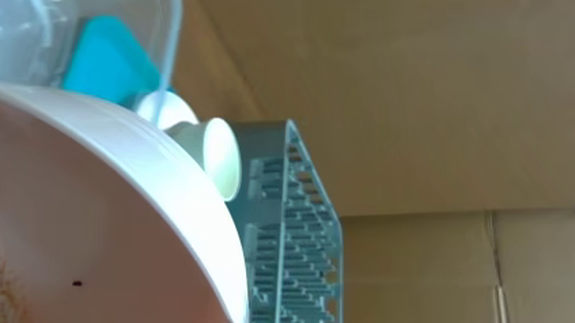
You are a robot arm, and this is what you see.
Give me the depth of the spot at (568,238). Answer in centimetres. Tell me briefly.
From the viewpoint of this photo, the spot at (568,238) is 110.8 centimetres away.
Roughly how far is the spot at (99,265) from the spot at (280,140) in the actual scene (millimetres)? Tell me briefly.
The spot at (280,140) lies at a distance from the spot at (99,265) of about 497 millimetres.
